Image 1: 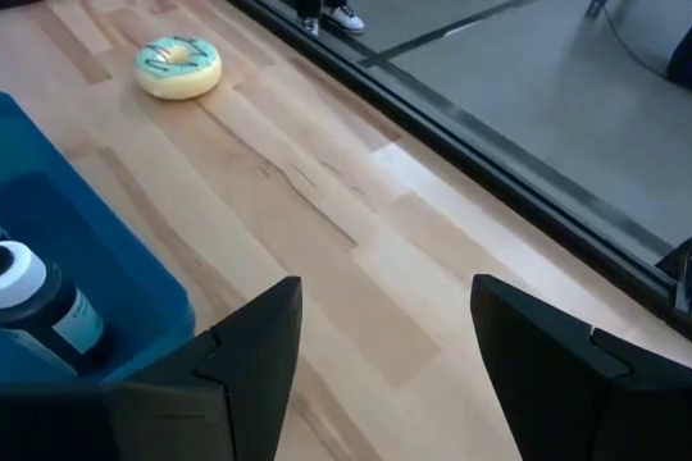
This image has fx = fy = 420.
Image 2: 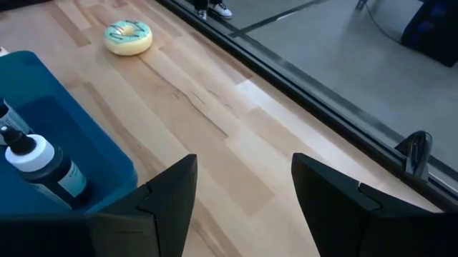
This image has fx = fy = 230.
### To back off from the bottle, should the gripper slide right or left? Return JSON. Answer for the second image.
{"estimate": "right"}

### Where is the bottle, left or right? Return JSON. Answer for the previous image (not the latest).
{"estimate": "left"}

